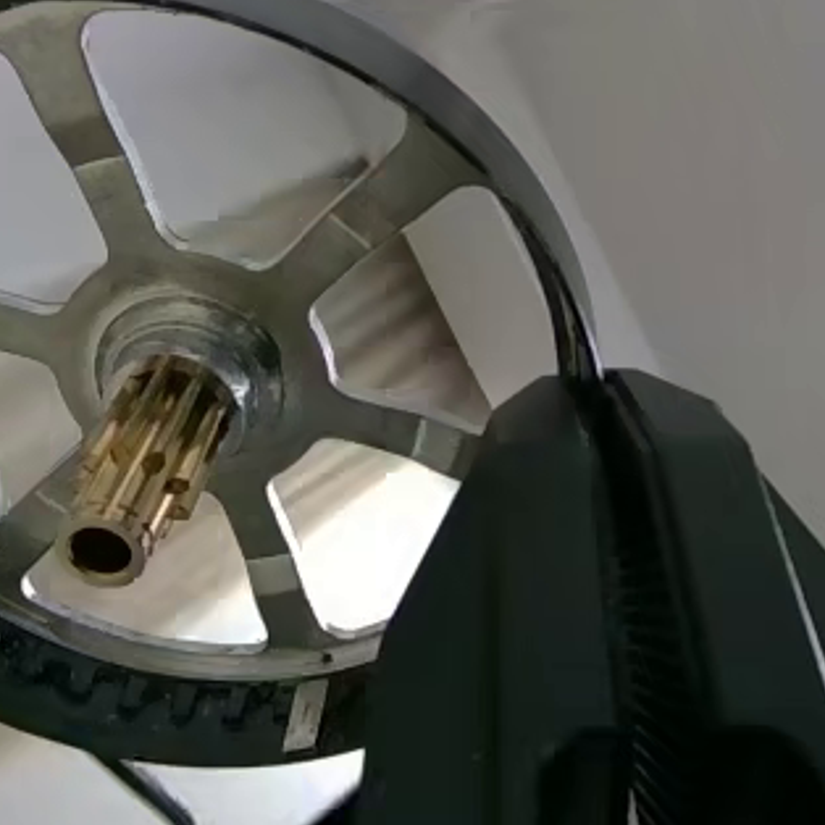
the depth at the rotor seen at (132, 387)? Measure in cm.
11
